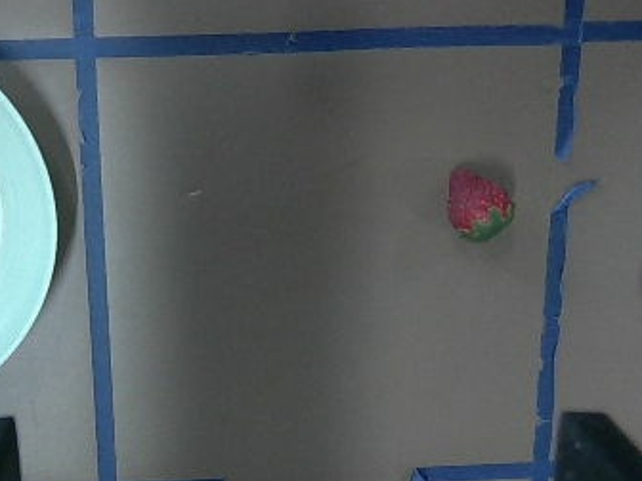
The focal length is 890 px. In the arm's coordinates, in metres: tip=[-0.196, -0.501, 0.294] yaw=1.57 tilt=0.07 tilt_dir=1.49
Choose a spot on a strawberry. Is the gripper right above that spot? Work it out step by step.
Strawberry: at (480, 203)
Spot straight below the gripper: (217, 174)
Offset right in the image: about 0.124 m
Offset up in the image: about -0.012 m
Image right, in the arm's axes = (cos(yaw), sin(yaw)) = (cos(1.57), sin(1.57)) = (0.001, 1.000)
Image up, in the arm's axes = (-sin(yaw), cos(yaw)) = (-1.000, 0.001)
Move = offset right * image right + offset up * image up = 0.124 * (0.001, 1.000) + (-0.012) * (-1.000, 0.001) = (0.012, 0.124) m
New position = tip + move = (-0.196, -0.501) + (0.012, 0.124) = (-0.184, -0.377) m
Distance to move = sqrt(0.012^2 + 0.124^2) = 0.125 m
Lined up (within 0.02 m)? 0.125 >= 0.02, so no
